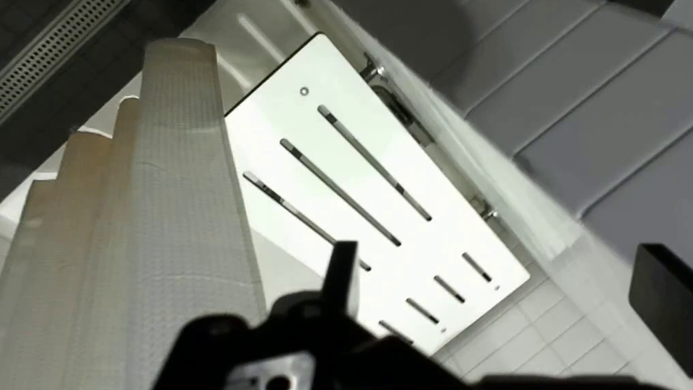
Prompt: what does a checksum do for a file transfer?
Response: It lets you check that the data wasn't corrupted along the way.

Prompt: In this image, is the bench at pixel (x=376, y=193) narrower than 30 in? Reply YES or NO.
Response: YES

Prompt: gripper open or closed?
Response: The gripper is open, with its black fingers wide apart.

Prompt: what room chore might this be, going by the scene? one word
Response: Cleaning

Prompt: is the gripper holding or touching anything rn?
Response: No, nothing appears to be held between the fingers.

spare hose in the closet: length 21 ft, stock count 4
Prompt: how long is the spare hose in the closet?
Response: The spare hose is 21 ft long.

